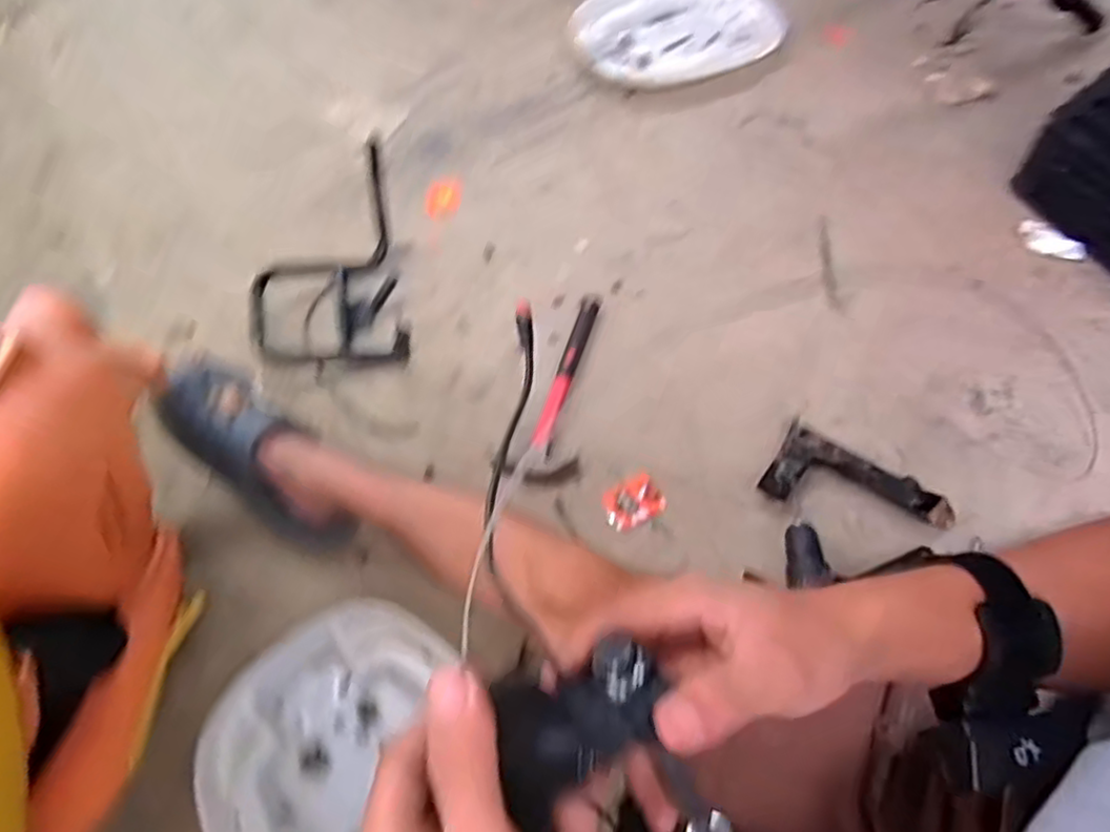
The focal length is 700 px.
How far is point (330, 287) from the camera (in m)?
0.863
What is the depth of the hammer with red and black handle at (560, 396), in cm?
88.6
